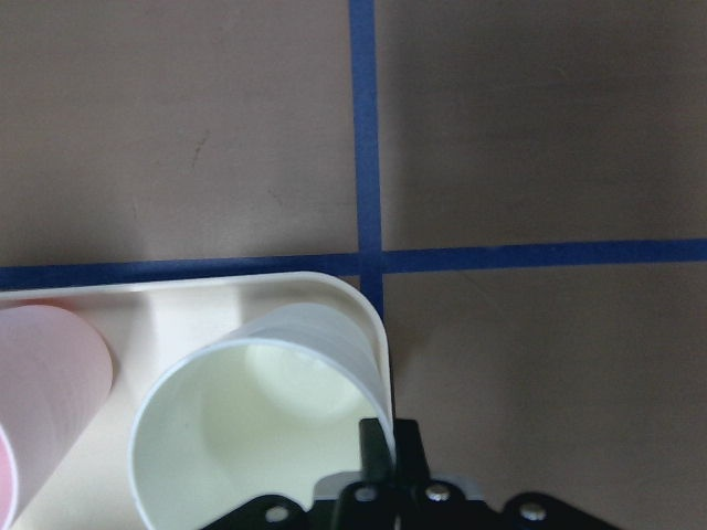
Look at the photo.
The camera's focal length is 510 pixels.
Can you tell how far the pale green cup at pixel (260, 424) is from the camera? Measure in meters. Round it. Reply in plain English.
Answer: The z-distance from the camera to the pale green cup at pixel (260, 424) is 0.21 m.
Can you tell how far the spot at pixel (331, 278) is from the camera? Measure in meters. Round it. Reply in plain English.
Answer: The z-distance from the camera to the spot at pixel (331, 278) is 0.21 m.
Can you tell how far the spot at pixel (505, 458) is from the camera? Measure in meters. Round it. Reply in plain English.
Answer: The z-distance from the camera to the spot at pixel (505, 458) is 0.24 m.
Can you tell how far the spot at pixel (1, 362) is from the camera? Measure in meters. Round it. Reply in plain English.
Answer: The z-distance from the camera to the spot at pixel (1, 362) is 0.16 m.
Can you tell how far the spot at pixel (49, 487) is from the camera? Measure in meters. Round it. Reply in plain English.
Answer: The z-distance from the camera to the spot at pixel (49, 487) is 0.24 m.
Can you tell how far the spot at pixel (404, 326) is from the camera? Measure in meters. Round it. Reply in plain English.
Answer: The z-distance from the camera to the spot at pixel (404, 326) is 0.23 m.
